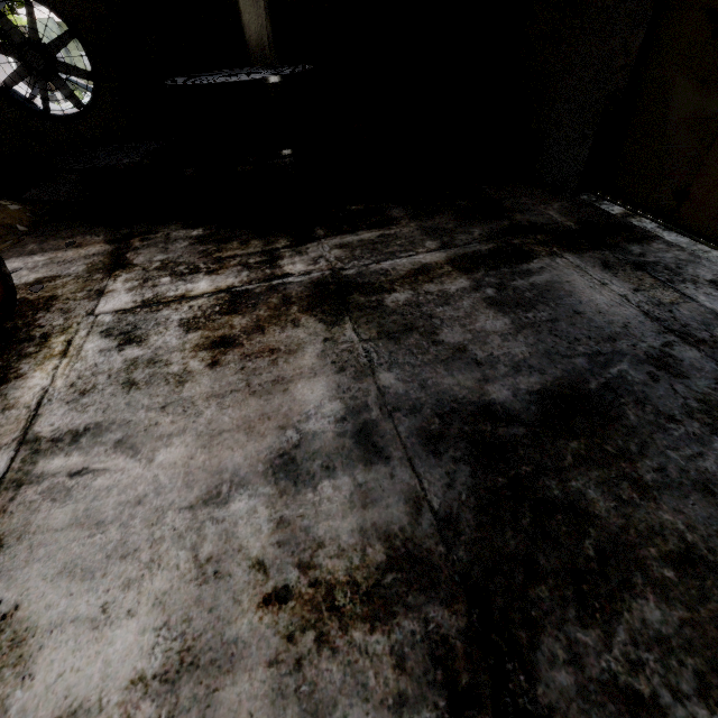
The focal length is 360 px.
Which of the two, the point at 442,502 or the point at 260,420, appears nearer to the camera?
the point at 442,502

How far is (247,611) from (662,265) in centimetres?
515

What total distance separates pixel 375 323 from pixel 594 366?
76.9 inches

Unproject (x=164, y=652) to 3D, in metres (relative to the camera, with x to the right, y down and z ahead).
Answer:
(-0.98, 1.47, 1.80)

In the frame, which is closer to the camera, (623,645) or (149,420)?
(623,645)

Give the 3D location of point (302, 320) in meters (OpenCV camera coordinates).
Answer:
(-0.59, -0.40, 3.74)

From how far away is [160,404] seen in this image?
302 cm

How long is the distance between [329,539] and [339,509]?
0.60 ft

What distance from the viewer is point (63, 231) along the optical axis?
19.5 feet

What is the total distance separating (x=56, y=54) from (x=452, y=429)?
35.9 feet

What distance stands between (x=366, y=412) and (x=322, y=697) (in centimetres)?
164

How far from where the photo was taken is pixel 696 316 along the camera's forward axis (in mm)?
3379

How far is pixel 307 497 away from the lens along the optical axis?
2.34 metres

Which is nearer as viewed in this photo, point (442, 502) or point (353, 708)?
point (353, 708)

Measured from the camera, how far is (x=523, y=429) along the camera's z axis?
261 cm

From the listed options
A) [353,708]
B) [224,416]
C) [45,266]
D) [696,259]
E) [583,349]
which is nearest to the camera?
[353,708]

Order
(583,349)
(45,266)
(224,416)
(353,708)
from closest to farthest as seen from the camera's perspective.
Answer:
1. (353,708)
2. (224,416)
3. (583,349)
4. (45,266)

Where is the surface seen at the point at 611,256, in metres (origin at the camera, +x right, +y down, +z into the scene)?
(3.00, -1.22, 4.26)

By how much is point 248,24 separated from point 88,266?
15.1 feet

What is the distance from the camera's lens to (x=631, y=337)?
324cm

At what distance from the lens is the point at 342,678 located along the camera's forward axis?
5.54 ft

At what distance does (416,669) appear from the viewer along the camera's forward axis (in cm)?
169

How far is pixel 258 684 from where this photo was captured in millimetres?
1689
